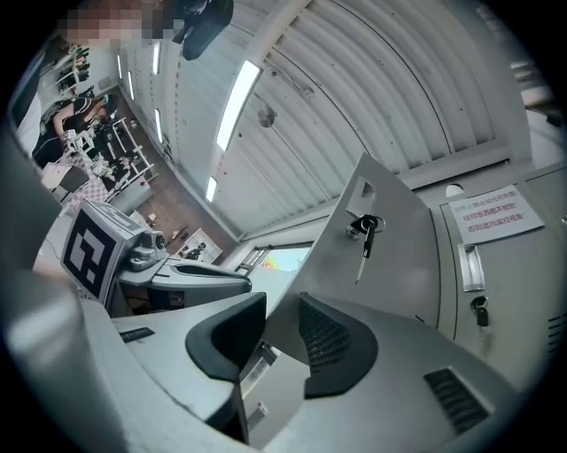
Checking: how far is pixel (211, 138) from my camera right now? From where the picture was taken, pixel (211, 138) is about 83.3 in away.
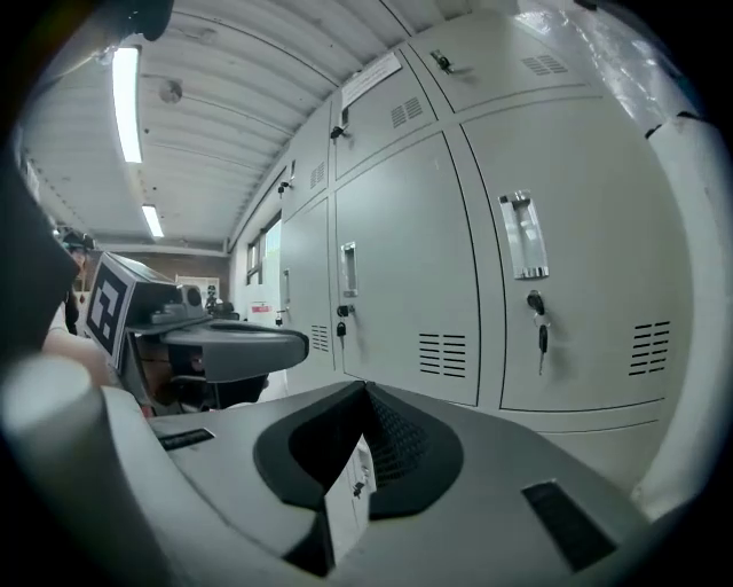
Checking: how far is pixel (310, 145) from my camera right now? From where the picture was taken, pixel (310, 145) is about 18.7 in away.
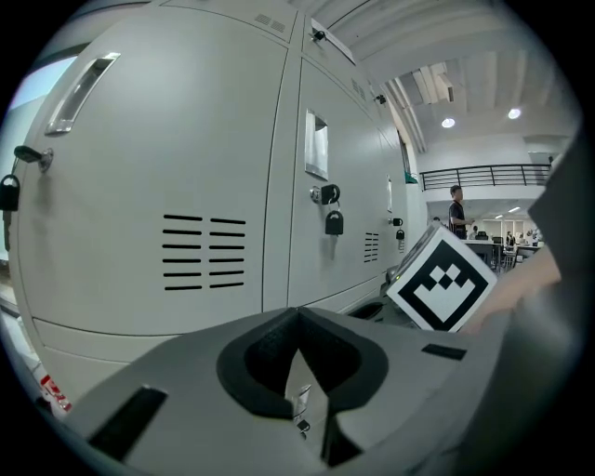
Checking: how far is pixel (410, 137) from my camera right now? From where the picture was taken, pixel (410, 137) is about 140.2 in away.
